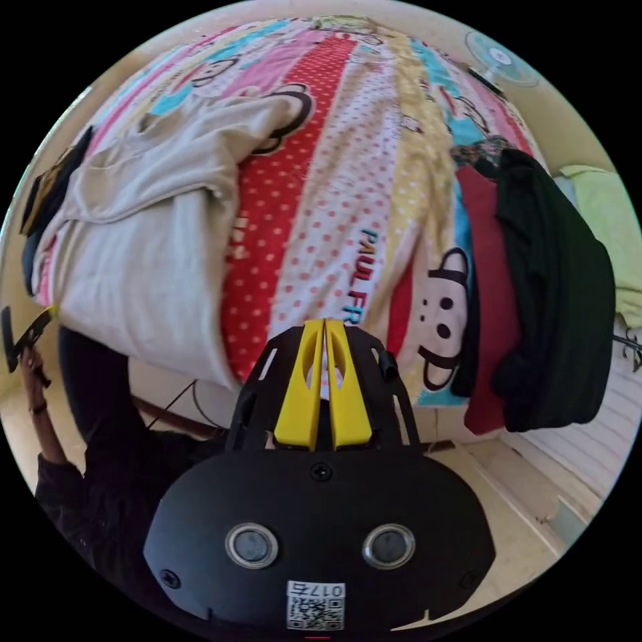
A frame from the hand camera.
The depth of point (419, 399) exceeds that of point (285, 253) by 5 cm.
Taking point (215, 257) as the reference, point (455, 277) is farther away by 5 cm.
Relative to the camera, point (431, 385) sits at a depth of 24 cm.
